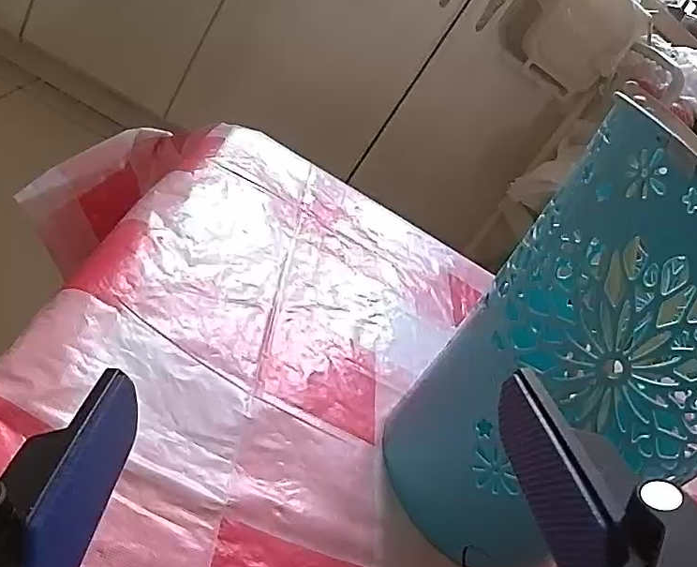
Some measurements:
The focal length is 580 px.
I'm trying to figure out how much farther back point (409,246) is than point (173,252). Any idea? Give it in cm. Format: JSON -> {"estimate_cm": 14.1}
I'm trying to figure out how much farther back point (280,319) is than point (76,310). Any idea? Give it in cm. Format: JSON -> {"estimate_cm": 6.4}
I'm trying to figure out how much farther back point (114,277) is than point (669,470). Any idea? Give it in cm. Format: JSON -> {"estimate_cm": 5.0}
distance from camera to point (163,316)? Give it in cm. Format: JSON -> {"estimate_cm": 20.9}
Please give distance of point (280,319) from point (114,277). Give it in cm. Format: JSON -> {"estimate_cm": 7.5}
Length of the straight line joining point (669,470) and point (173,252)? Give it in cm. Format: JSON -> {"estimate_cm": 20.7}
